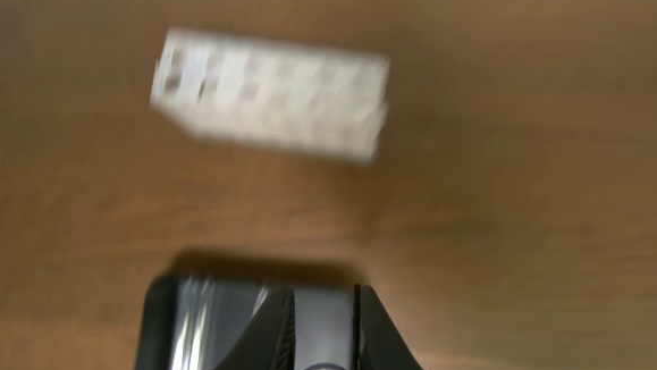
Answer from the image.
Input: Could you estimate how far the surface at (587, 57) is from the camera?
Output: Somewhere near 36.5 cm.
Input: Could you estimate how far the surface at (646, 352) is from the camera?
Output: Somewhere near 30.5 cm.
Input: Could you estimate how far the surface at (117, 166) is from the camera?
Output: Somewhere near 37.9 cm.
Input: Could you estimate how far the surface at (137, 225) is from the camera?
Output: Somewhere near 36.3 cm.
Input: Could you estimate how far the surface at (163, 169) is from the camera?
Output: Somewhere near 37.4 cm.
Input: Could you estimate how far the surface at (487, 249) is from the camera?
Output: Somewhere near 33.3 cm.
